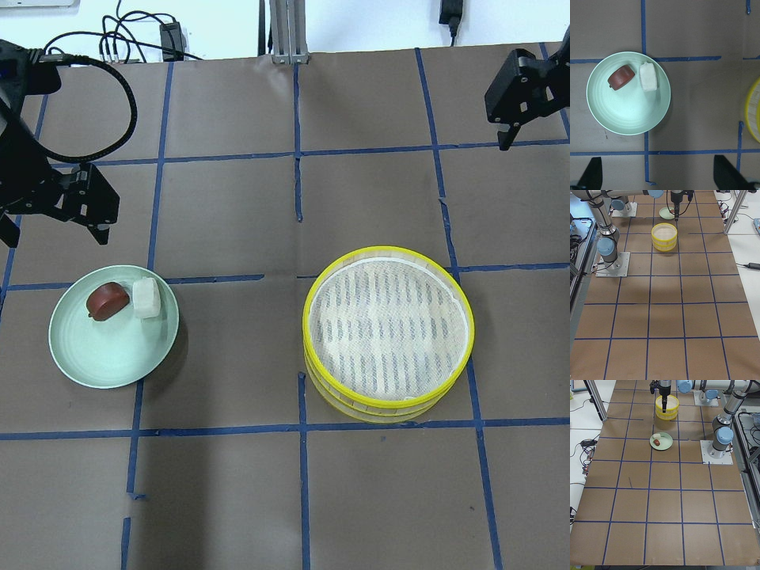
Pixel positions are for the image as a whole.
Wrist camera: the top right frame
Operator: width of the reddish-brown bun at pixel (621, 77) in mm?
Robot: 36
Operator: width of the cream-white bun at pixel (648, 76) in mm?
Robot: 37
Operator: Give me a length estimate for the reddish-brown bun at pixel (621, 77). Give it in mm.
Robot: 64
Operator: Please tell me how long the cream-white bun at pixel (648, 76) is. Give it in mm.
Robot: 67
